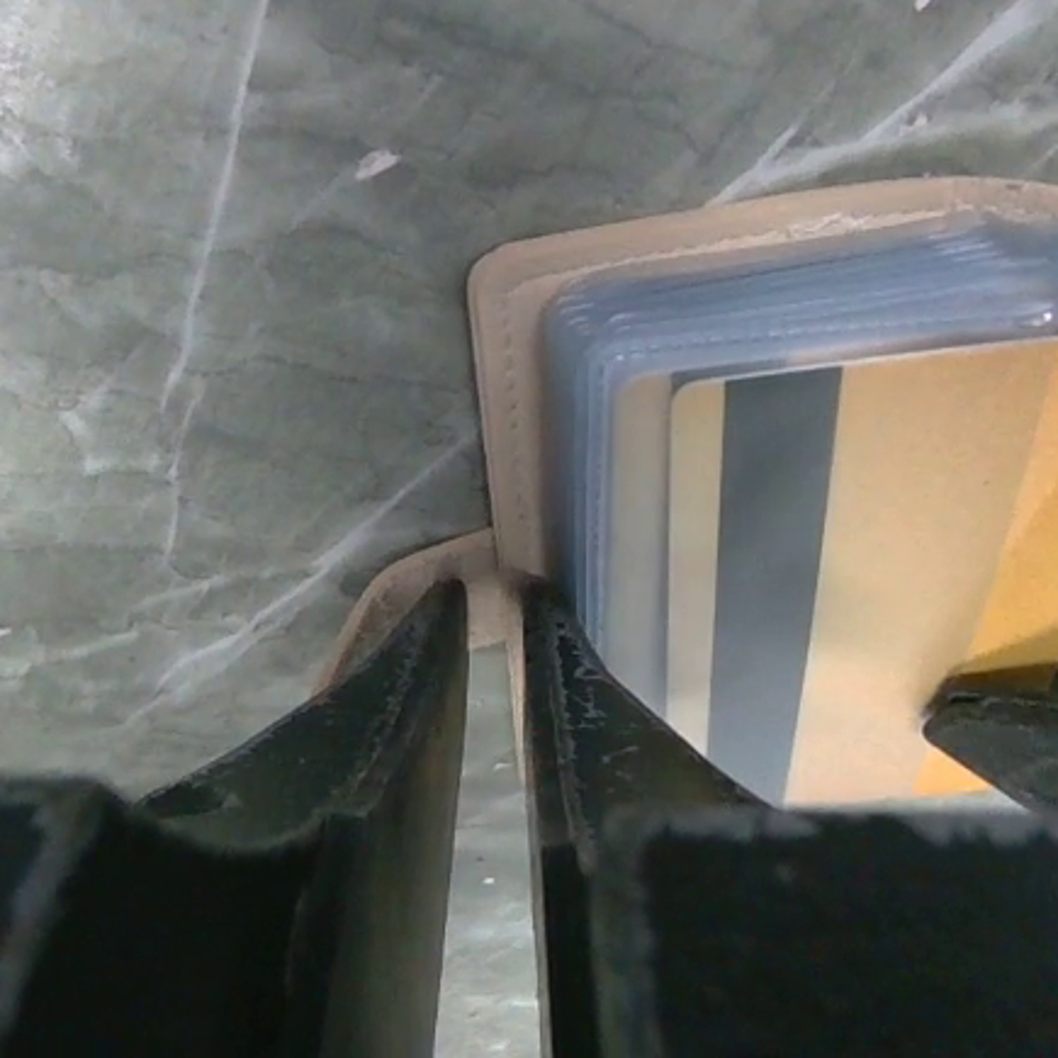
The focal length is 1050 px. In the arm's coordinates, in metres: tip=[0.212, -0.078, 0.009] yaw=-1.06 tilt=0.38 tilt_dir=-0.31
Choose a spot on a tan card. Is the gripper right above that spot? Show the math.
Tan card: at (896, 485)
Spot straight below the gripper: (489, 584)
Error right in the image ≈ 0.043 m
Error up in the image ≈ 0.030 m
Image right, in the arm's axes = (cos(yaw), sin(yaw)) = (cos(-1.06), sin(-1.06)) = (0.489, -0.872)
Image up, in the arm's axes = (-sin(yaw), cos(yaw)) = (0.872, 0.489)
Move = error right * image right + error up * image up = 0.043 * (0.489, -0.872) + 0.030 * (0.872, 0.489) = (0.047, -0.023) m
Goal = tip + move = (0.212, -0.078) + (0.047, -0.023) = (0.259, -0.101) m
Length of the move = sqrt(0.047^2 + (-0.023)^2) = 0.052 m
Lined up (within 0.02 m)? 0.052 >= 0.02, so no
